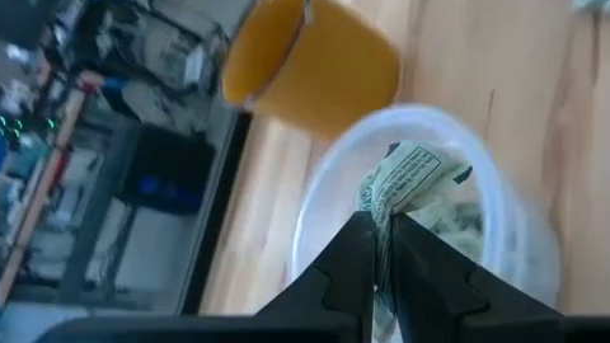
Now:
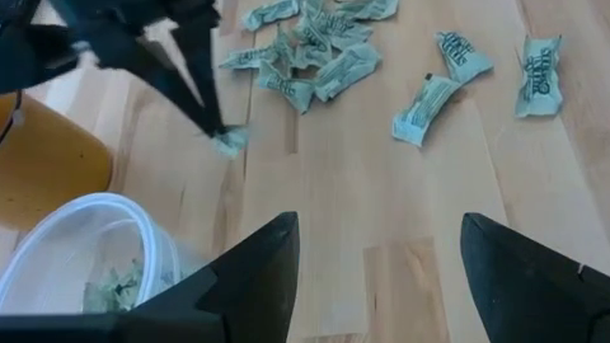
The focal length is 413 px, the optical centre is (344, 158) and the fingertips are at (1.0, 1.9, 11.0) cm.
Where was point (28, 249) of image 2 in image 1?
[334, 161]
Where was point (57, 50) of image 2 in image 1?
out of view
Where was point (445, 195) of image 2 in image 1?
out of view
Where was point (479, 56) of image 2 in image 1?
out of view
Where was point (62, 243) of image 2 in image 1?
[368, 156]
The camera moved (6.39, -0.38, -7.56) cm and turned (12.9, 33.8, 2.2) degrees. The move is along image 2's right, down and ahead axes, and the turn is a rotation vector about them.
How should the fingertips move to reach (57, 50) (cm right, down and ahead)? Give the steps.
Match in image 1: out of view, so can't triangulate
Depth ≈ 22.9 cm
Right of the camera ≈ -16.1 cm
Down from the camera ≈ -6.1 cm
Offset = (right, down, depth) - fingertips = (-16.1, -6.1, 22.9) - (1.0, 1.9, 11.0) = (-17.1, -8.0, 11.9) cm
Would closing now pinch that exact spot? no
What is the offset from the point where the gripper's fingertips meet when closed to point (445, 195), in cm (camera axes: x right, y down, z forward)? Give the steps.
Match in image 1: out of view, so can't triangulate
Depth ≈ 25.4 cm
Right of the camera = (x - centre x) × depth / focal length = (445 - 344) × 25.4 / 413 = 6.2 cm
Down from the camera = (y - centre y) × depth / focal length = (195 - 158) × 25.4 / 413 = 2.3 cm
Offset = (right, down, depth) - fingertips = (6.2, 2.3, 25.4) - (1.0, 1.9, 11.0) = (5.2, 0.4, 14.4) cm
Would closing now pinch that exact spot? no
